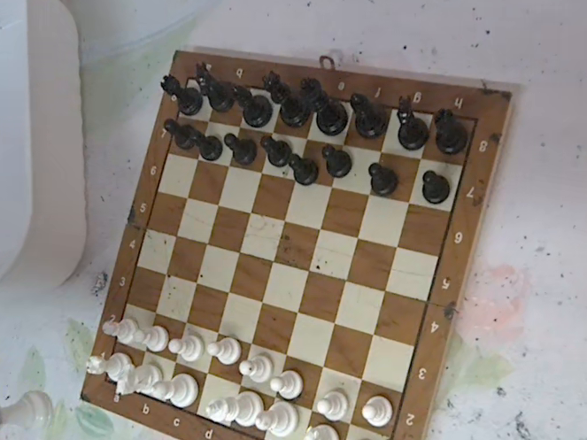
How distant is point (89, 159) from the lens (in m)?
0.489

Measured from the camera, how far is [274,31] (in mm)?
446

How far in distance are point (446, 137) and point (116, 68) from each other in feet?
0.914

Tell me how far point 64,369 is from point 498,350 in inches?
12.44

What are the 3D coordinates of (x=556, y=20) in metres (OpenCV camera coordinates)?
(0.156, -0.106, 0.361)

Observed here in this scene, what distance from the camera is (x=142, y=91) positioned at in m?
0.484

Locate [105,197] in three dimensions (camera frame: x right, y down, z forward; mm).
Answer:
(-139, -11, 474)

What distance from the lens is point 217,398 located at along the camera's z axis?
0.370 m

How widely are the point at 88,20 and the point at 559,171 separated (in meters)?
0.383

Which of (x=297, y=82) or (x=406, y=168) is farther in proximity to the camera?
(x=297, y=82)

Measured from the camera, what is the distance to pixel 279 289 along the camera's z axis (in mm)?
375

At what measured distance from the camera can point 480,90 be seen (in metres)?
0.354

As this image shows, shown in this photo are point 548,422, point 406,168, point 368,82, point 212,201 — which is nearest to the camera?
point 548,422

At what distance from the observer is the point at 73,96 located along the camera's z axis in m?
0.488

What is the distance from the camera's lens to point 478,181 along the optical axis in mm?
339

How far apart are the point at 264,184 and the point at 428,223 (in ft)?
0.371

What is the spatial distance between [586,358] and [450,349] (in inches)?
2.93

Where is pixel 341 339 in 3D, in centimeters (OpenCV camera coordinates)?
(2.9, 6.8, 34.8)

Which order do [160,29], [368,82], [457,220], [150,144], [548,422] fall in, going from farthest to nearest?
[160,29] > [150,144] > [368,82] > [457,220] > [548,422]

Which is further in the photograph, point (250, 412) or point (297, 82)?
point (297, 82)

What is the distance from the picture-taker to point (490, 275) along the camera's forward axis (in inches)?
13.27

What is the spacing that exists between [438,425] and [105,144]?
1.047ft

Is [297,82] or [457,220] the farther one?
[297,82]
